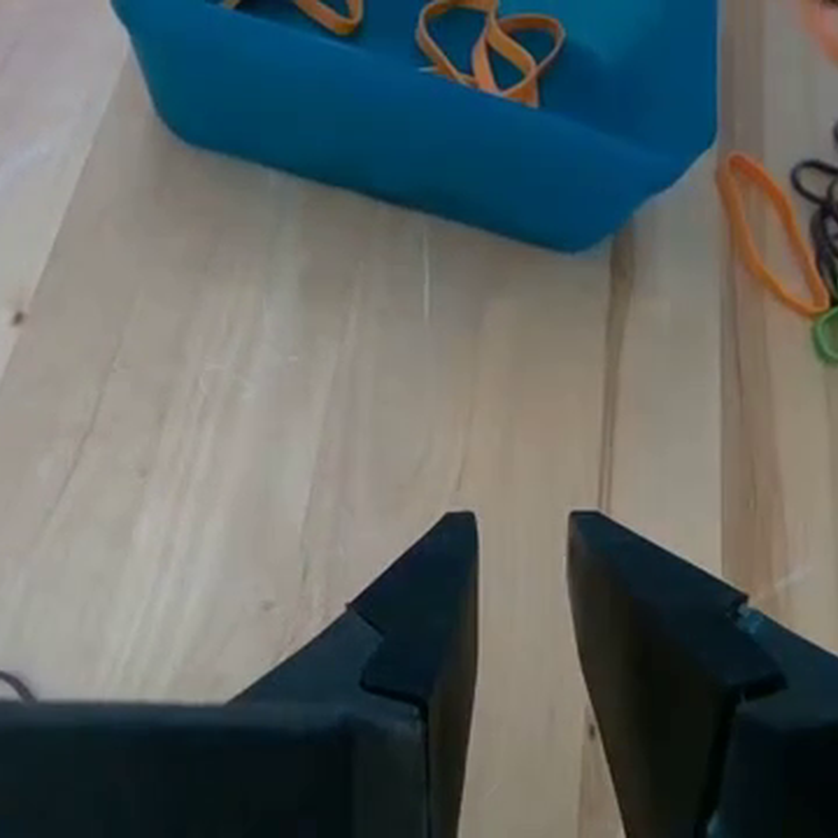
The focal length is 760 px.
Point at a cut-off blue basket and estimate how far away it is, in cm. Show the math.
Pixel: (303, 101)
Edge pixels: (171, 125), (713, 125)
Apparent size = 713 - 171 = 542 px
True size ≈ 17.4 cm
Distance = focal length · true size / apparent size = 760 · 17.4 / 542 = 24.4 cm
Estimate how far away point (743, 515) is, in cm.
26.6
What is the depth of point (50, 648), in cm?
19.7
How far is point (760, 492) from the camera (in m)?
0.27
